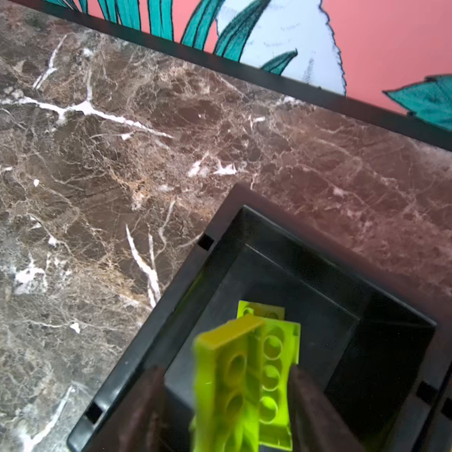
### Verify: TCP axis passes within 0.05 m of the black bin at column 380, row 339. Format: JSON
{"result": false}

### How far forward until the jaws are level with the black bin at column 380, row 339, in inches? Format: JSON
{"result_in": 1.6}

